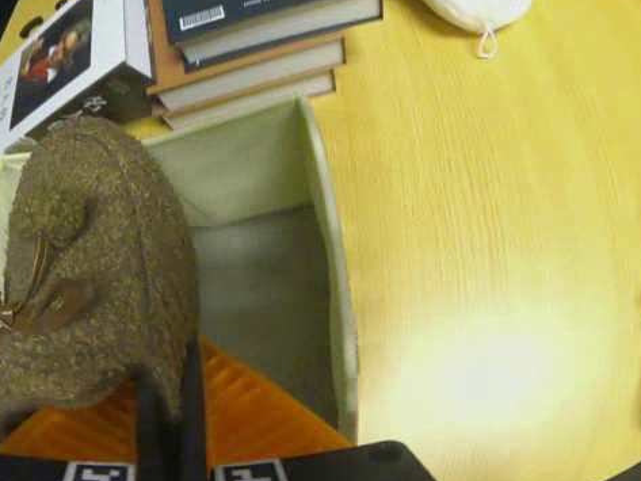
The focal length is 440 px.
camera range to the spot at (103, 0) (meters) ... 0.317
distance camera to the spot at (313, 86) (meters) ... 0.368
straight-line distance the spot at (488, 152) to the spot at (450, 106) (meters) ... 0.058
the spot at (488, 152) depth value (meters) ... 0.356
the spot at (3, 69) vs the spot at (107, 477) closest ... spot at (107, 477)
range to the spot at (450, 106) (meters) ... 0.370
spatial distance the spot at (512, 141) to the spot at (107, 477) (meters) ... 0.382
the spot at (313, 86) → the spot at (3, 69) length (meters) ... 0.394
